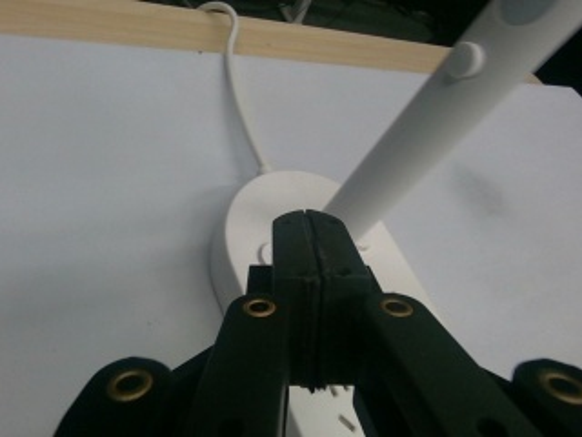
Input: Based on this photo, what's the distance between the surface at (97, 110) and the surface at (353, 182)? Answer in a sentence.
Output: The surface at (353, 182) lies at a distance from the surface at (97, 110) of about 6.5 inches.
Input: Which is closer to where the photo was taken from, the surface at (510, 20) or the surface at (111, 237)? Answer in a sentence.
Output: The nearer to the camera, of the surface at (510, 20) and the surface at (111, 237), is the surface at (510, 20).
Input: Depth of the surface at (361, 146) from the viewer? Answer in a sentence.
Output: From where the picture was taken, the surface at (361, 146) is about 12.4 inches away.
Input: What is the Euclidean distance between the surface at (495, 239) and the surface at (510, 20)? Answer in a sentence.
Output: Taking depth into account, the surface at (495, 239) and the surface at (510, 20) are 9.8 inches apart.
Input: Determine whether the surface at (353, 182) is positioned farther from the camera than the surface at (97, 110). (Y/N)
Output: N
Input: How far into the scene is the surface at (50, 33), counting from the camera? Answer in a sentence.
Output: The distance between the lens and the surface at (50, 33) is 10.2 inches.
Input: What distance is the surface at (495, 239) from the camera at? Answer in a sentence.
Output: The distance from the camera to the surface at (495, 239) is 12.6 inches.
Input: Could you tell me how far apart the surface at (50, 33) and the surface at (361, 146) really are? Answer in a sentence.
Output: Between the surface at (50, 33) and the surface at (361, 146), the distance is 9.3 inches.
